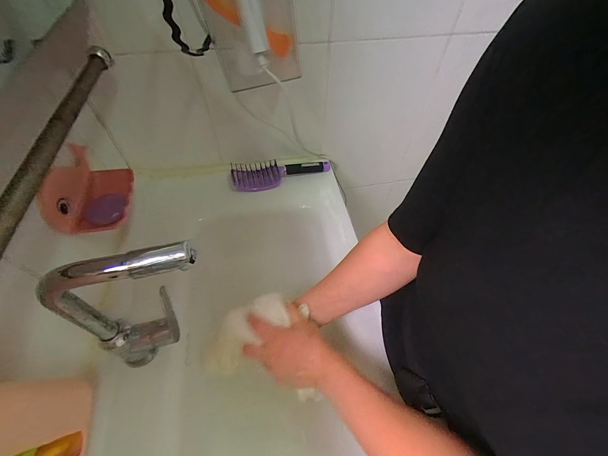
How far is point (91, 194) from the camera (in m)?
0.393
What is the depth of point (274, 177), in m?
0.654
